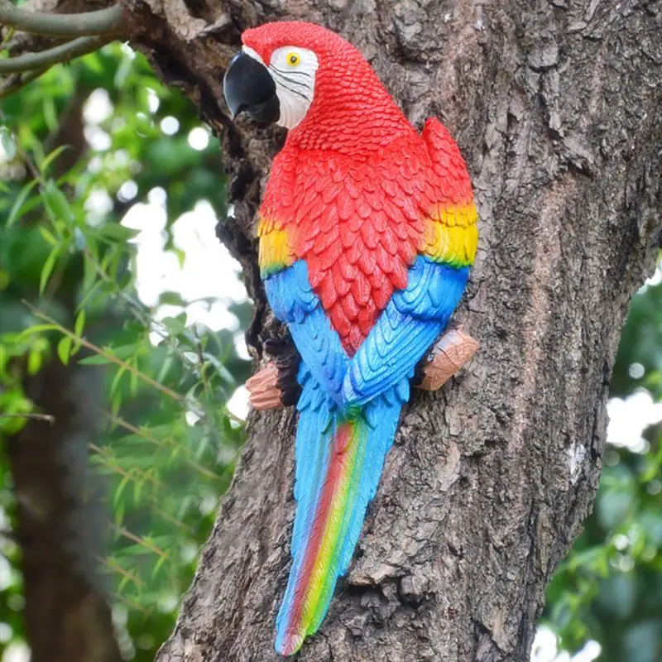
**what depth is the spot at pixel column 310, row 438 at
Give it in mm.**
676 mm.

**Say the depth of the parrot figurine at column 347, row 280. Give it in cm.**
68.9 cm.

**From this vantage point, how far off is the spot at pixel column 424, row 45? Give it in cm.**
75.9 cm.

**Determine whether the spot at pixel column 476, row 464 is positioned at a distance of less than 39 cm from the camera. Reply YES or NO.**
NO.

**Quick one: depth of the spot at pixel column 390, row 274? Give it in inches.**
27.1 in.

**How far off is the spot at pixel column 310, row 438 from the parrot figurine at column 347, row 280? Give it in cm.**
7.6 cm.

